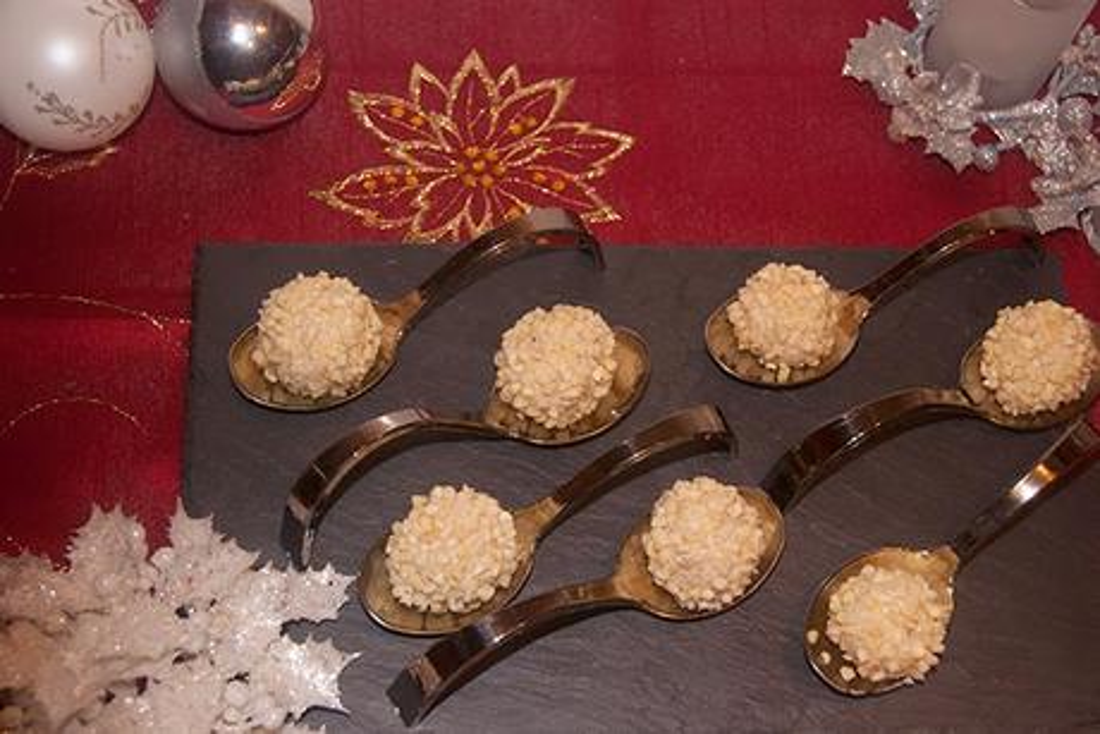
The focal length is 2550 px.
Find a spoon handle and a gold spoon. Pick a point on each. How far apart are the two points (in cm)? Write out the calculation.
Spoon handle: pixel (857, 438), depth ≈ 71.0 cm
Gold spoon: pixel (558, 613), depth ≈ 68.3 cm
Gap in the image plane ≈ 9.5 cm
Depth gap = 71.0 - 68.3 = 2.7 cm
Total distance = sqrt(gap in the image plane^2 + depth gap^2) = sqrt(9.5^2 + 2.7^2) = 9.9 cm
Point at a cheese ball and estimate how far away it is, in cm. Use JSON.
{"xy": [450, 551], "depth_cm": 67.9}
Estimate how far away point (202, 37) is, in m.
0.74
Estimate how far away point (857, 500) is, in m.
0.72
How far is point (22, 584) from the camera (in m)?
0.67
